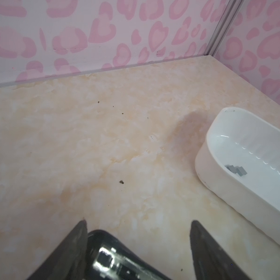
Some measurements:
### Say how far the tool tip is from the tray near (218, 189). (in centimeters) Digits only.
18.7

